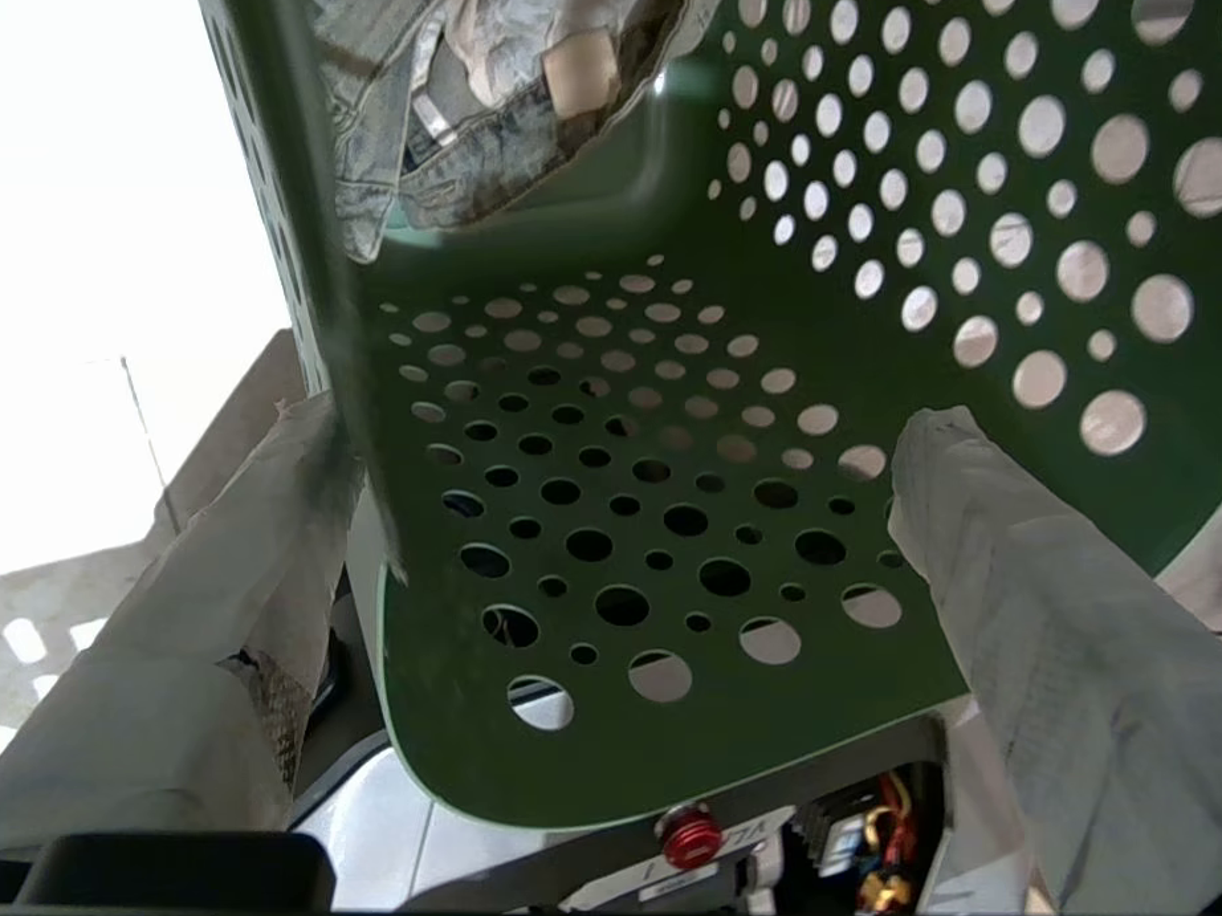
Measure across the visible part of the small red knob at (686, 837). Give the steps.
True size ≈ 2.7 cm
Endpoints: (662, 850), (719, 822)
Apparent size = √((719 − 662)² + (850 − 822)²) = 64 px
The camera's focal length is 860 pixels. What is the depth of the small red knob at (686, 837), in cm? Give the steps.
Distance = focal length × true size ÷ apparent size = 860 × 2.7 ÷ 64 = 36.3 cm
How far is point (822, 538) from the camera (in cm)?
25.3
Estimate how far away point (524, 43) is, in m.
0.363
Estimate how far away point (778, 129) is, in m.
0.341
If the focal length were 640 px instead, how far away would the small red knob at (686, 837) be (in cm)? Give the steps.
Distance = focal length × true size ÷ apparent size = 640 × 2.7 ÷ 64 = 27.0 cm
